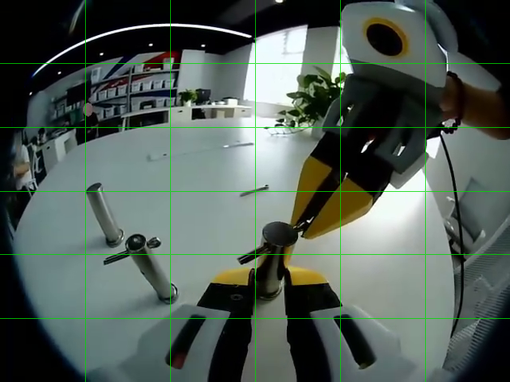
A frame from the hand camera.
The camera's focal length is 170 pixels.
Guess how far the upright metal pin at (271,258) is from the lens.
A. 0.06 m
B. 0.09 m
B. 0.09 m
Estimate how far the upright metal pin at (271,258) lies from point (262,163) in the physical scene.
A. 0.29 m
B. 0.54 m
A. 0.29 m
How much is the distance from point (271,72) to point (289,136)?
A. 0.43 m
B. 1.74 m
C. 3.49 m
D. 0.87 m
C. 3.49 m
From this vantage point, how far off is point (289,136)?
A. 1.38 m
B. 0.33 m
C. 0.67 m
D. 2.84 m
C. 0.67 m
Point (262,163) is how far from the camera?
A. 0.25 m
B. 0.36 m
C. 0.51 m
B. 0.36 m
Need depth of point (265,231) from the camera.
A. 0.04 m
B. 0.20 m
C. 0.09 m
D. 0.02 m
C. 0.09 m
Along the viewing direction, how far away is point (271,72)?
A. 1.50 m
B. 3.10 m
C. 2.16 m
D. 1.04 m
B. 3.10 m
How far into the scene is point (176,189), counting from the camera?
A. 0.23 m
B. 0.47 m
A. 0.23 m
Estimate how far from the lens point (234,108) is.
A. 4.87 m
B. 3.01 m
B. 3.01 m
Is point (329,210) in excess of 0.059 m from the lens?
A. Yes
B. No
A. Yes
